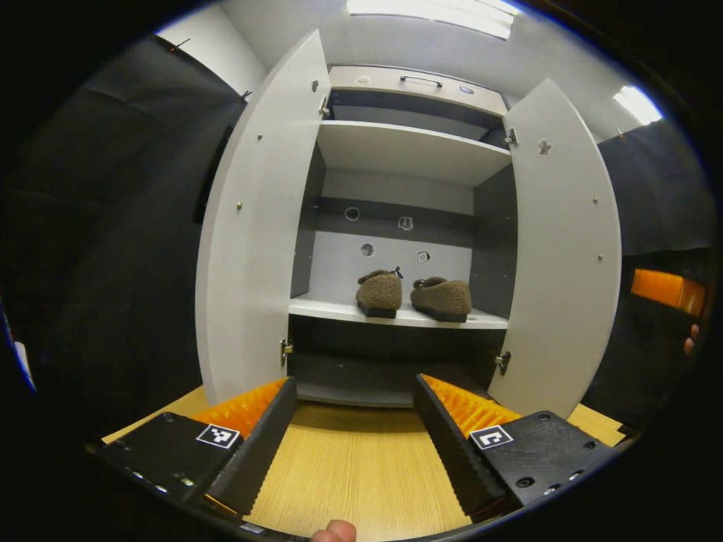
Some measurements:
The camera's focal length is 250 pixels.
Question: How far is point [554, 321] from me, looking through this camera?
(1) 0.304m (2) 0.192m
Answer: (1)

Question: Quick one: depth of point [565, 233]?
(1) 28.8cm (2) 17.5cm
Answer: (1)

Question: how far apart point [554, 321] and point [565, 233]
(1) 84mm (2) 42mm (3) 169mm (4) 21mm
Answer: (3)

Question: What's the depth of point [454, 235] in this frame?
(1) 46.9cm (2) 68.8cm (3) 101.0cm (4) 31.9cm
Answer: (2)

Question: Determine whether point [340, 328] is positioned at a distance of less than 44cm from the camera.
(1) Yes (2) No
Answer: (2)

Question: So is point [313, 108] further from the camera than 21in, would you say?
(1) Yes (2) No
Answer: (2)

